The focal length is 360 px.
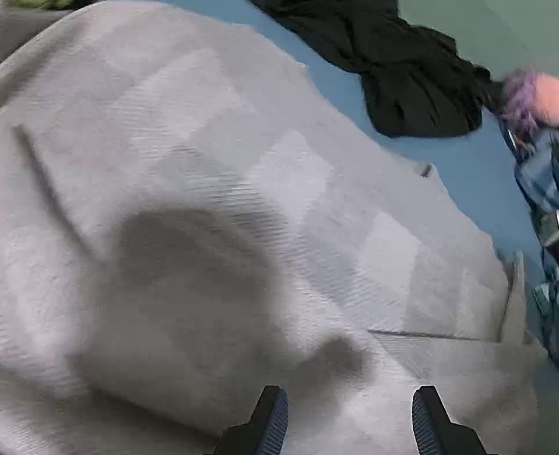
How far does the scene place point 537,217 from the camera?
42.3cm

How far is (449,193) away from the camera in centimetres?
34.0

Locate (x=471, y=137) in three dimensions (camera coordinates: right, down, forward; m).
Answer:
(0.256, -0.137, 0.441)

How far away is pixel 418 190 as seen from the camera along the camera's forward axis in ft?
0.946

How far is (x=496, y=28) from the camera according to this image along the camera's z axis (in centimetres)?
46.4

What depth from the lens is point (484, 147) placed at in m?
0.449

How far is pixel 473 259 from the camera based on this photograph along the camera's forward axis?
0.291 meters

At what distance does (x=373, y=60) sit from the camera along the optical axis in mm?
359

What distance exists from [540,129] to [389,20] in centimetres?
35.2

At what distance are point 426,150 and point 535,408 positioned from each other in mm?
294

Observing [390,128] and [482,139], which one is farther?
[482,139]

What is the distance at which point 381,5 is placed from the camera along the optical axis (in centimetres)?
40.7

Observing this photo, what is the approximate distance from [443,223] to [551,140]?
41.5cm

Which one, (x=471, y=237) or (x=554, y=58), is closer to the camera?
(x=471, y=237)

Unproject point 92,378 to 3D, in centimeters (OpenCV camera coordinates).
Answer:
(-7.8, 5.4, 12.1)

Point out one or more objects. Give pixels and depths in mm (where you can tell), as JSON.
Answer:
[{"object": "black garment", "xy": [387, 60], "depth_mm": 365}, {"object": "blue sheet", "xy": [470, 160], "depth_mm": 404}, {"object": "grey garment", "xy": [190, 207]}]

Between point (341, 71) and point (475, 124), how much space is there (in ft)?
0.652

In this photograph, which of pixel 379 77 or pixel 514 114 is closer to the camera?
pixel 379 77
